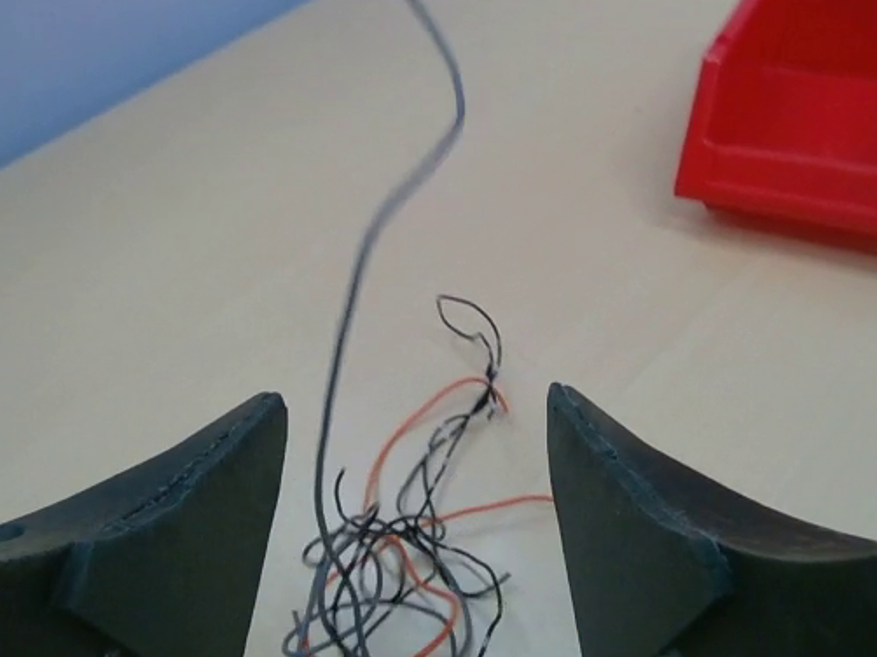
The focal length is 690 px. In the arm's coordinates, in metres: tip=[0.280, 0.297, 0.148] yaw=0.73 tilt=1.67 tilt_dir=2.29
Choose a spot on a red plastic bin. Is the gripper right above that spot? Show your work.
Red plastic bin: pixel (844, 109)
Where the gripper would land: (493, 640)
Offset right in the picture ≈ 0.226 m
Offset up in the picture ≈ 0.278 m
Picture right, in the arm's axes = (cos(yaw), sin(yaw)) = (cos(0.73), sin(0.73)) = (0.745, 0.667)
Picture up, in the arm's axes = (-sin(yaw), cos(yaw)) = (-0.667, 0.745)
Move = offset right × picture right + offset up × picture up = 0.226 × (0.745, 0.667) + 0.278 × (-0.667, 0.745) = (-0.017, 0.358) m
Goal = tip + move = (0.280, 0.297) + (-0.017, 0.358) = (0.263, 0.655) m
Length of the move = √((-0.017)² + 0.358²) = 0.358 m
Lined up (within 0.02 m)? 0.358 ≥ 0.02, so no
